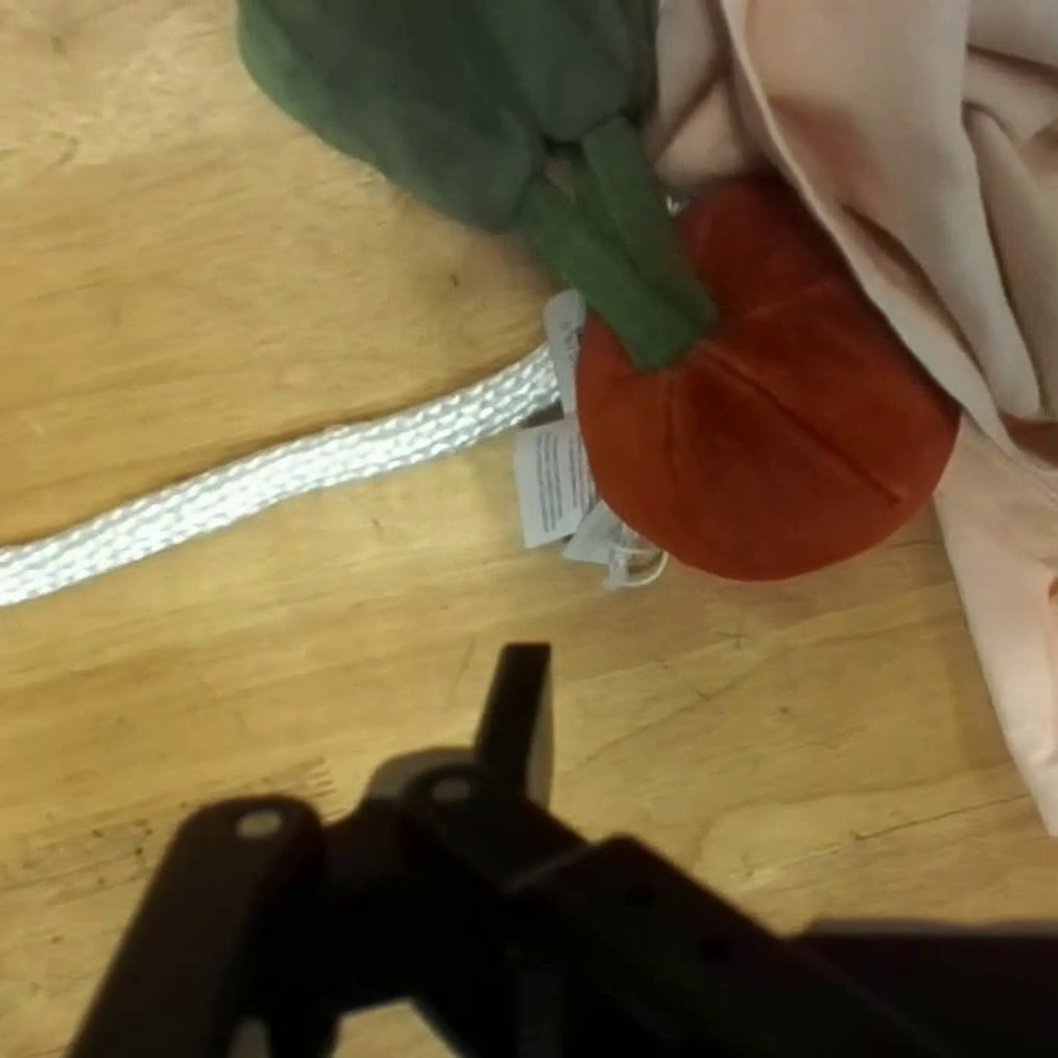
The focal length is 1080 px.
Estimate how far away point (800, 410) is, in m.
0.195
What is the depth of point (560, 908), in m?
0.089
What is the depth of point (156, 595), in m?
0.271
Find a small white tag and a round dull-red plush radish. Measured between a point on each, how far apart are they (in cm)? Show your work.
Small white tag: pixel (547, 460), depth ≈ 25.0 cm
Round dull-red plush radish: pixel (769, 445), depth ≈ 19.8 cm
Gap in the image plane ≈ 4.5 cm
Depth gap = 25.0 - 19.8 = 5.2 cm
Total distance = sqrt(gap in the image plane^2 + depth gap^2) = sqrt(4.5^2 + 5.2^2) = 6.9 cm
